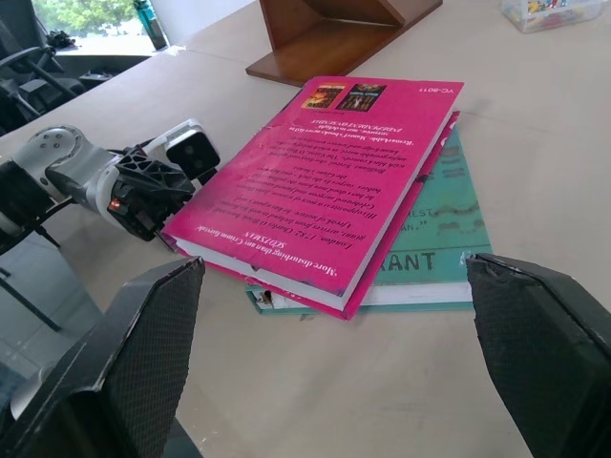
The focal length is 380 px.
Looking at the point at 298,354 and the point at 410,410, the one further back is the point at 298,354.
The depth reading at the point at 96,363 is 5.8 cm.
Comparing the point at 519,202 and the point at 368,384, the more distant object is the point at 519,202.
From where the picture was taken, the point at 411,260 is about 25.7 cm away.
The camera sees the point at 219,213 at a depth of 29.7 cm.
